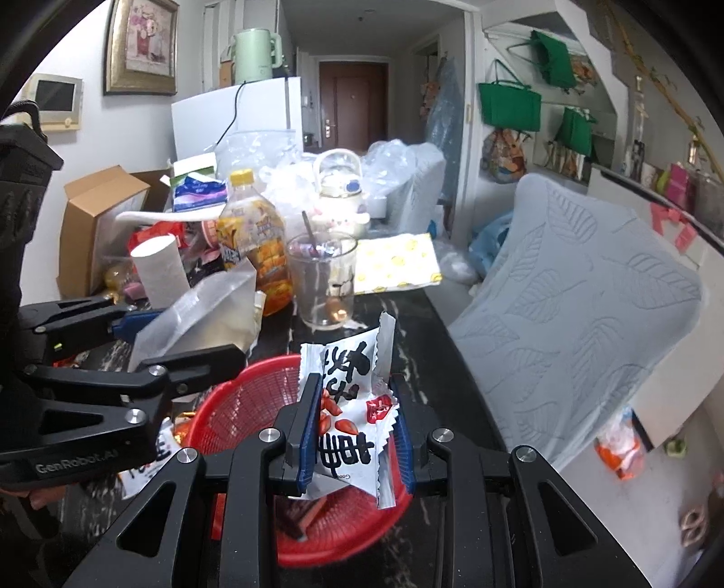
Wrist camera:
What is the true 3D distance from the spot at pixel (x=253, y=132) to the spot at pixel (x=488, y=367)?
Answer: It comes to 74.1 cm.
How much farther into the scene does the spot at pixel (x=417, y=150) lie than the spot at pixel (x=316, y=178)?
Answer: by 15.3 cm
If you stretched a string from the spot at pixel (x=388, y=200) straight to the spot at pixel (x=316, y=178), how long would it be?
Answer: Somewhere around 22.4 cm.
